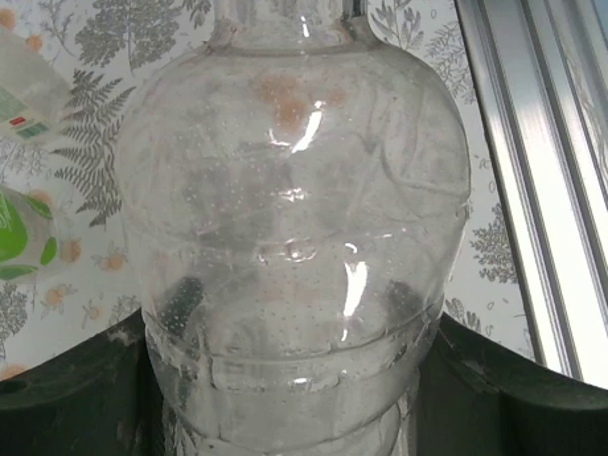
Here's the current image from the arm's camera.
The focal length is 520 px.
Q1. Tell me the distance from the viewpoint to the point at (350, 259).
A: 3.6 centimeters
B: 7.0 centimeters
A1. B: 7.0 centimeters

Q2. So is the point at (216, 342) further from the camera than 3 centimeters, would you say?
A: Yes
B: No
A2. A: Yes

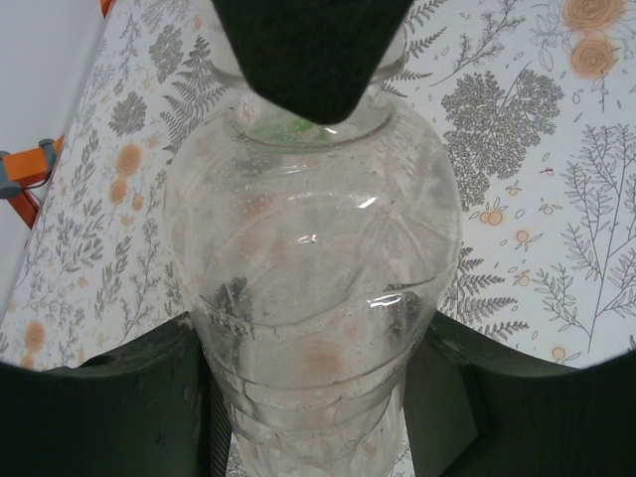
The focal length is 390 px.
Q3. Tell me the distance from the viewpoint to the point at (210, 402).
A: 19.2 centimeters
B: 9.8 centimeters
A3. B: 9.8 centimeters

Q4. So is the point at (182, 294) further from the camera than 100 centimeters, would you say?
A: Yes
B: No
A4. B: No

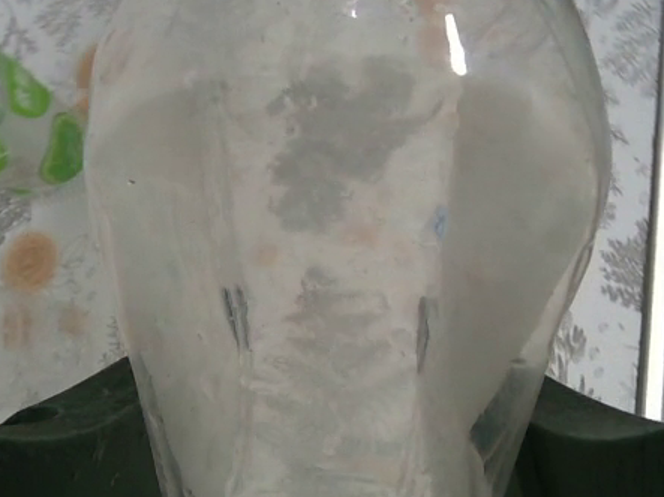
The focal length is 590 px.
Q5. Tell me the distance from the viewpoint to the point at (42, 355).
A: 59.3 centimeters
B: 36.8 centimeters
A5. B: 36.8 centimeters

Q6. So is the point at (582, 336) further from the camera than 64 centimeters, would you say?
A: No
B: Yes
A6. A: No

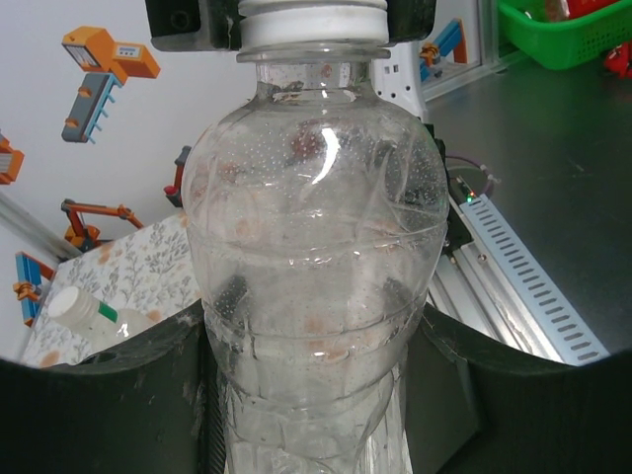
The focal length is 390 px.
Q7. Tell me the distance from the viewpoint to the point at (63, 205).
A: 272.1 centimeters
B: 84.0 centimeters
C: 46.7 centimeters
D: 151.2 centimeters
A7. B: 84.0 centimeters

Q8. So is the bottle @ (316, 227) further from the camera than 12 centimeters, would you say?
A: Yes
B: No
A8. B: No

